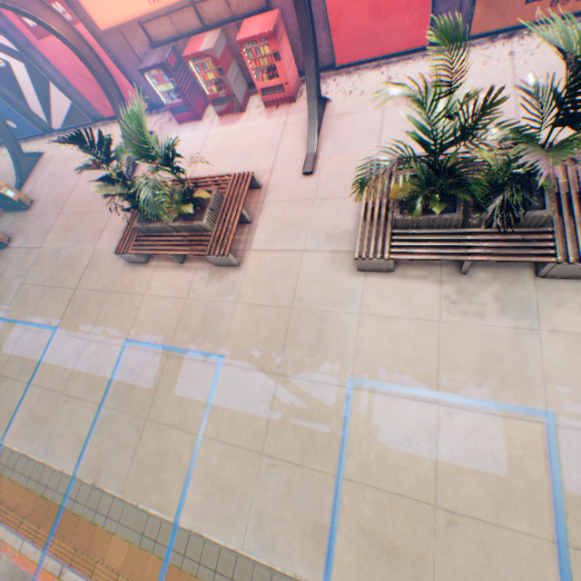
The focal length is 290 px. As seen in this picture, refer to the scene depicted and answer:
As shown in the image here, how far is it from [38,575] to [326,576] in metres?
6.29

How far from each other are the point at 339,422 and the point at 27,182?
56.7 feet

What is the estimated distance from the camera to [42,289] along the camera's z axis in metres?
9.98

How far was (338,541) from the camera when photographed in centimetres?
471

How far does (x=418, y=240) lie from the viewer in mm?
5664

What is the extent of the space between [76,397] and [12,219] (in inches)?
400

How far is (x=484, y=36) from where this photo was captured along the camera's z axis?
7.76 metres

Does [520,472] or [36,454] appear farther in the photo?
[36,454]

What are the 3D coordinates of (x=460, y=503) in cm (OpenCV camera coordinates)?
(258, 323, 441)

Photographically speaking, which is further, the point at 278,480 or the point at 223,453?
the point at 223,453

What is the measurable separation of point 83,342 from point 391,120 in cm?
1062

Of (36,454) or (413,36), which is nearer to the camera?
(36,454)

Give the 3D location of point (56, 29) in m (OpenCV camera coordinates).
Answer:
(-6.65, -7.43, 8.27)

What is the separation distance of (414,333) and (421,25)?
8218 millimetres

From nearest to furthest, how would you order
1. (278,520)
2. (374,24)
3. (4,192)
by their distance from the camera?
(278,520), (374,24), (4,192)

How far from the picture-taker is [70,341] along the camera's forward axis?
8.53 meters

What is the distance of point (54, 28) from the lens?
8.21 meters

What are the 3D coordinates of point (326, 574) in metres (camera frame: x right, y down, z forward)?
(0.57, 4.49, 4.60)

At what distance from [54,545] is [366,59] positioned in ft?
48.0

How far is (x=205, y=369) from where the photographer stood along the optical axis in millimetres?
6719

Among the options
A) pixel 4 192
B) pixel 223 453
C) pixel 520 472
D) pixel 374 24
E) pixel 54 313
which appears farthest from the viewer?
pixel 4 192

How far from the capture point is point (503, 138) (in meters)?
3.94

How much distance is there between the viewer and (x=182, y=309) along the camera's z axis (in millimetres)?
7637
